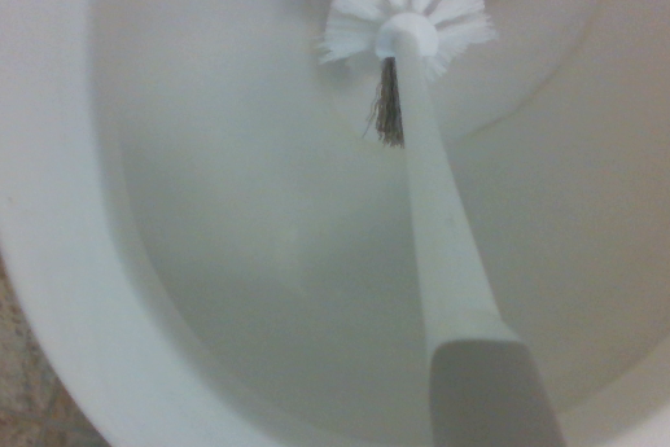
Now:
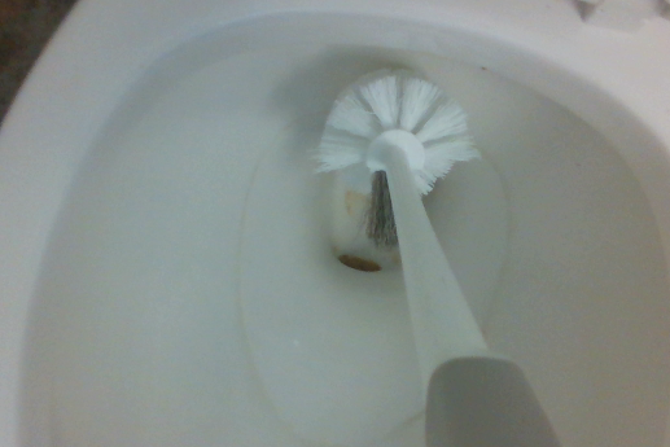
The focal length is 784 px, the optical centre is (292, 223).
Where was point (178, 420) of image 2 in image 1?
[234, 80]
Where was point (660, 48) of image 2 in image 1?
out of view
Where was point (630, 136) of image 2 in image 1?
out of view
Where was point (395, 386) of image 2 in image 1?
[461, 93]
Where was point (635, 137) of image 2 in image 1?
out of view
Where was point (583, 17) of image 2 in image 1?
out of view
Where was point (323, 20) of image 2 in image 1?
out of view
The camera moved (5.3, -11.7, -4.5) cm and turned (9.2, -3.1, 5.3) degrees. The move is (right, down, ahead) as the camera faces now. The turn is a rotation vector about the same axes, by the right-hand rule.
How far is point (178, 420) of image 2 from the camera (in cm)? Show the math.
In image 1: (234, 80)
Lens distortion: small
With the camera's turn undone = (234, 80) rotated by (-9.2, 3.1, -5.3) degrees = (270, 211)
Disparity in y = 211 - 420 = -209 px
Pixels from centre = 211 - 223 = -12 px
Depth = (focal length × move down - pixels from centre × move ahead) / disparity = (784 × (-11.7) - (-12) × (-4.5)) / (-209) = (-9172.8 - 54) / (-209) = -9226.8 / (-209) = 44.1 cm
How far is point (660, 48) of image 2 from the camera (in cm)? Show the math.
In image 1: out of view, so can't triangulate
Depth ≈ 31.8 cm
